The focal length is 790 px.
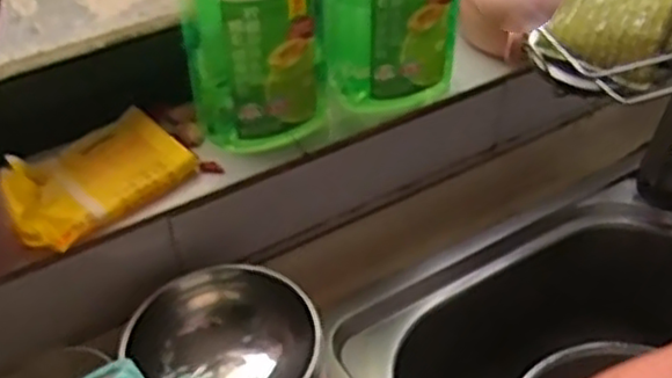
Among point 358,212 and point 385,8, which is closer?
point 385,8

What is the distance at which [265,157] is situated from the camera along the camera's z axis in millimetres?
650

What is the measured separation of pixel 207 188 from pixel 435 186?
9.83 inches

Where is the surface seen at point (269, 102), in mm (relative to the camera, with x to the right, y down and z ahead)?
(-52, -67, 620)

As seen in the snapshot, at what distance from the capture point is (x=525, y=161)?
0.820 meters

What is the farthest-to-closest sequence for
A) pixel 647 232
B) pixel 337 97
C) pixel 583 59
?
1. pixel 647 232
2. pixel 337 97
3. pixel 583 59

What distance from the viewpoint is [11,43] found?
1.952 ft

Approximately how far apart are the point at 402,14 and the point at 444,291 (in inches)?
10.31

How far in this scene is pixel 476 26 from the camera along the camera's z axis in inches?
28.87

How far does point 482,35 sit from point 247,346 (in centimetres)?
35.7

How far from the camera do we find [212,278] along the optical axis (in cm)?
59.1

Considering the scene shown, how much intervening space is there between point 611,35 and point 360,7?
7.57 inches

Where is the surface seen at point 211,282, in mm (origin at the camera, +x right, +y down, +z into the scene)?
(-92, 69, 591)

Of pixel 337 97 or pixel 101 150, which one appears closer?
pixel 101 150

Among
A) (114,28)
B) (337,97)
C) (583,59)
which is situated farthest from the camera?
(337,97)

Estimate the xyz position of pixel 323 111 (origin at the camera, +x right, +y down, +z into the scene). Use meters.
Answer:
(-0.010, -0.067, 0.686)

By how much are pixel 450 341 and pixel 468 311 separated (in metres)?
0.040

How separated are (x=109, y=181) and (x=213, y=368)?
0.533 ft

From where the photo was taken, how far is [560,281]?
2.831 ft

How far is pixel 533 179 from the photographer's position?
0.828 metres

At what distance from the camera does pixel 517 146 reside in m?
0.811

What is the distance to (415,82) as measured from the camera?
67.7 centimetres
